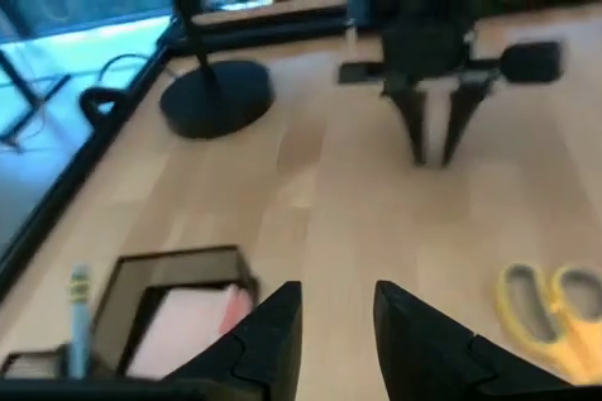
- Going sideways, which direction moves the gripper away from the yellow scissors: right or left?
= left
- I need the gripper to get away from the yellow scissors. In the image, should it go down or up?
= up
